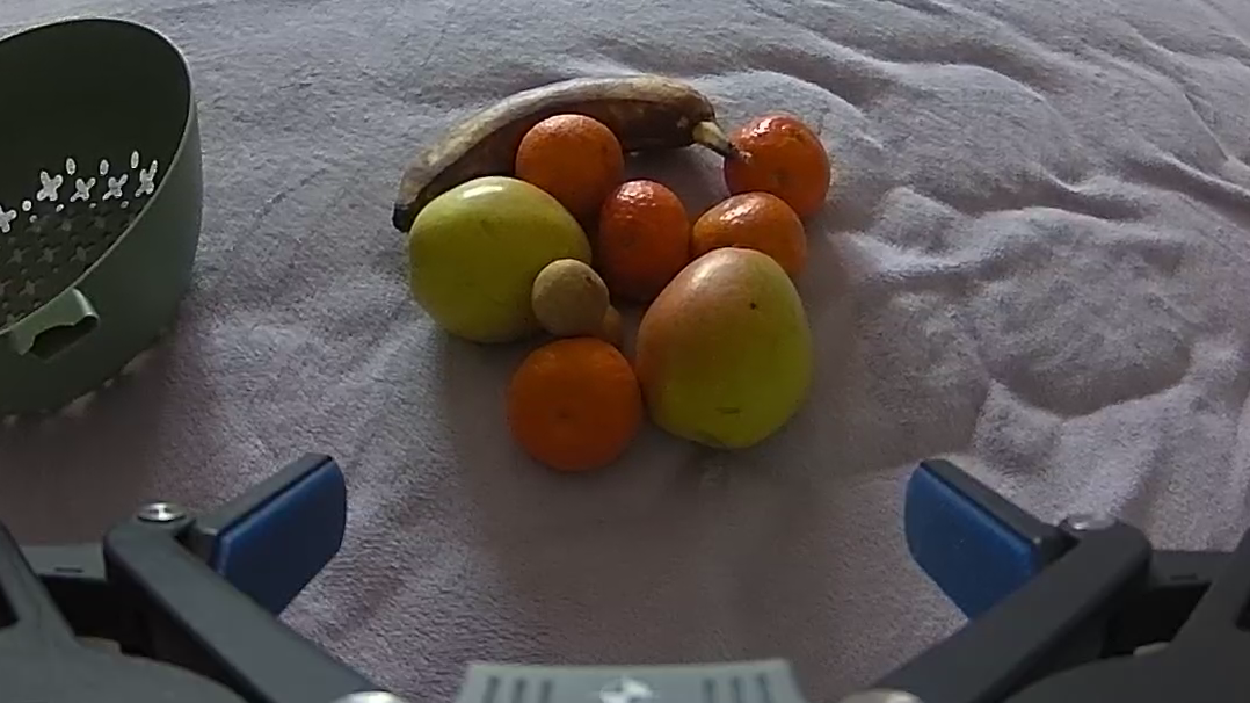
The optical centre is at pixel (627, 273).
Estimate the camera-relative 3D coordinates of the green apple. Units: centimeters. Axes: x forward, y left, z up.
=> (31.5, 4.9, 0.0)
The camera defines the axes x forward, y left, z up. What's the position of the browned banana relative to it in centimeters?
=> (39.6, 1.7, 7.4)
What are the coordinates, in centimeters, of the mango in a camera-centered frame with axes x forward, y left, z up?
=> (29.1, -3.3, -3.0)
